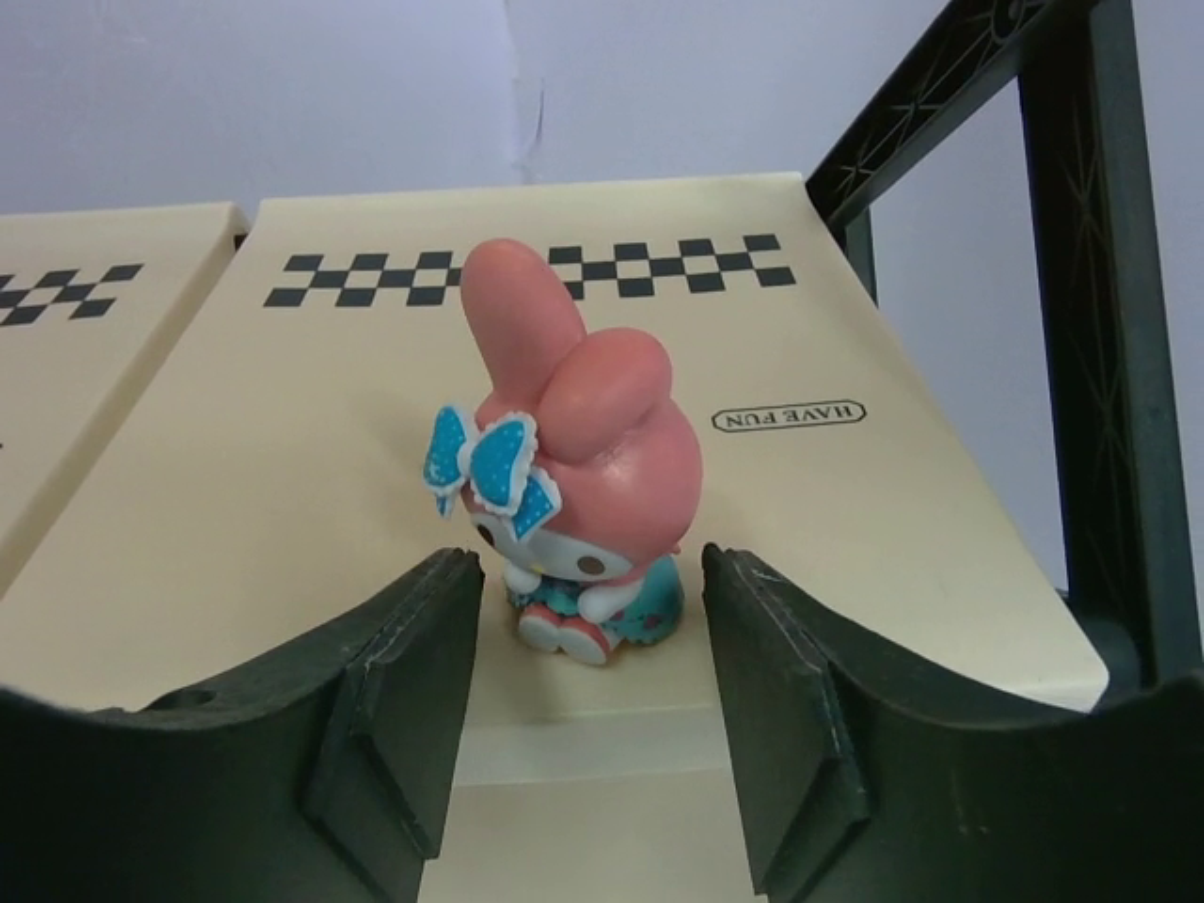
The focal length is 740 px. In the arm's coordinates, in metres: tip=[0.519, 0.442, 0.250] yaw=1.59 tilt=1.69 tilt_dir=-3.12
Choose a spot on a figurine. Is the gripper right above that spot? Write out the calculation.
Figurine: at (574, 469)
Where the gripper would land: (583, 542)
Offset right in the picture ~ 0.000 m
Offset up in the picture ~ -0.015 m (as if seen from straight overhead; perspective puts the point's pixel above the landing spot)
Picture right, in the arm's axes = (cos(yaw), sin(yaw)) = (cos(1.59), sin(1.59)) = (-0.019, 1.000)
Picture up, in the arm's axes = (-sin(yaw), cos(yaw)) = (-1.000, -0.019)
Move = offset right * picture right + offset up * picture up = 0.000 * (-0.019, 1.000) + (-0.015) * (-1.000, -0.019) = (0.015, 0.000) m
New position = tip + move = (0.519, 0.442) + (0.015, 0.000) = (0.534, 0.442) m
Distance to move = sqrt(0.015**2 + 0.000**2) = 0.015 m
Lined up (within 0.02 m)? 0.015 < 0.02, so yes
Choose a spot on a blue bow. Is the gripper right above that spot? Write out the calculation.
Blue bow: at (491, 459)
Where the gripper would land: (583, 542)
Offset right in the picture ~ -0.012 m
Offset up in the picture ~ -0.017 m (as if seen from straight overhead; perspective puts the point's pixel above the landing spot)
Picture right, in the arm's axes = (cos(yaw), sin(yaw)) = (cos(1.59), sin(1.59)) = (-0.019, 1.000)
Picture up, in the arm's axes = (-sin(yaw), cos(yaw)) = (-1.000, -0.019)
Move = offset right * picture right + offset up * picture up = -0.012 * (-0.019, 1.000) + (-0.017) * (-1.000, -0.019) = (0.017, -0.012) m
New position = tip + move = (0.519, 0.442) + (0.017, -0.012) = (0.536, 0.430) m
Distance to move = sqrt(0.017**2 + (-0.012)**2) = 0.021 m
Lined up (within 0.02 m)? 0.021 >= 0.02, so no
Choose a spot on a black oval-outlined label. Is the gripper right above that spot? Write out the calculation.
Black oval-outlined label: at (838, 412)
Where the gripper would land: (583, 542)
Offset right in the picture ~ 0.069 m
Offset up in the picture ~ 0.060 m
Picture right, in the arm's axes = (cos(yaw), sin(yaw)) = (cos(1.59), sin(1.59)) = (-0.019, 1.000)
Picture up, in the arm's axes = (-sin(yaw), cos(yaw)) = (-1.000, -0.019)
Move = offset right * picture right + offset up * picture up = 0.069 * (-0.019, 1.000) + 0.060 * (-1.000, -0.019) = (-0.061, 0.068) m
New position = tip + move = (0.519, 0.442) + (-0.061, 0.068) = (0.458, 0.510) m
Distance to move = sqrt((-0.061)**2 + 0.068**2) = 0.091 m
Lined up (within 0.02 m)? 0.091 >= 0.02, so no
